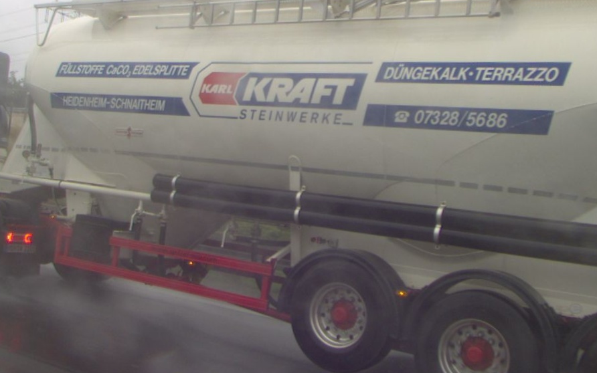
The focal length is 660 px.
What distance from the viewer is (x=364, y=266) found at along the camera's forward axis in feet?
21.3

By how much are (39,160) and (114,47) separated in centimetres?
227

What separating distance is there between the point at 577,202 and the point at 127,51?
16.9 feet

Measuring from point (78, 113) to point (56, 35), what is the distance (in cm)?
104

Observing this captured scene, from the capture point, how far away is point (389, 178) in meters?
6.24

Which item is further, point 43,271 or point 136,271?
point 136,271

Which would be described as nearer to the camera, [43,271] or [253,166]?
[253,166]

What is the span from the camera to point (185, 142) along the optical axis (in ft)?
24.2

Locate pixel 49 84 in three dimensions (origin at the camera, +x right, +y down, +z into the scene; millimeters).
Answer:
(-3434, -1354, 8986)

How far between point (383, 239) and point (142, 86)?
3.24 m

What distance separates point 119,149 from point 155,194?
2.63 ft

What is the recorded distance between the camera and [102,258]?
8.93 meters

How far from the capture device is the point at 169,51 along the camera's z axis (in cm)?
750

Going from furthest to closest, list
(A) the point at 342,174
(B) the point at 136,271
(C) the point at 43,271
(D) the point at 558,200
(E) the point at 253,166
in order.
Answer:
(B) the point at 136,271
(C) the point at 43,271
(E) the point at 253,166
(A) the point at 342,174
(D) the point at 558,200

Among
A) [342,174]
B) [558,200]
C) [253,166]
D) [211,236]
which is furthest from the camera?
[211,236]

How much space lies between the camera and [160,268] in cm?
737

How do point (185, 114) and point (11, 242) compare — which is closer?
point (185, 114)

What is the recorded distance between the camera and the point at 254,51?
698 centimetres

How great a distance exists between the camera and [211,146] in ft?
23.6

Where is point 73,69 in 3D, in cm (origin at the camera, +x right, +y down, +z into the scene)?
(-282, -141, 819)

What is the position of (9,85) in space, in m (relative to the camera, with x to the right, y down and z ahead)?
(-5.12, -1.73, 11.52)

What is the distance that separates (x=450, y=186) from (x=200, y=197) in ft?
9.27

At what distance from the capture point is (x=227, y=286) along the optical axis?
8.04 m
